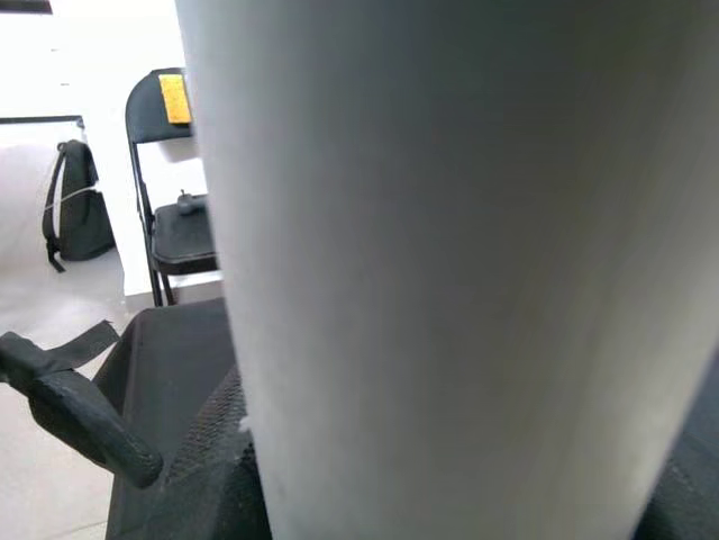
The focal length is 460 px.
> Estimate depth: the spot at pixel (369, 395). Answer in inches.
About 2.1 inches.
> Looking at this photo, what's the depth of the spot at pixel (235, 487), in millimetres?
Roughly 62 millimetres from the viewpoint.
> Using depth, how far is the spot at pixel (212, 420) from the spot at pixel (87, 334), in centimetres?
Looks like 18.3 centimetres.
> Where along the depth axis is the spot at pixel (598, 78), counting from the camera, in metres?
Roughly 0.037 metres.
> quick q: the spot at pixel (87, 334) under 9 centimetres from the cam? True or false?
False.
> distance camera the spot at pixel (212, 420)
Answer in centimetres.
That's 6.8 centimetres.
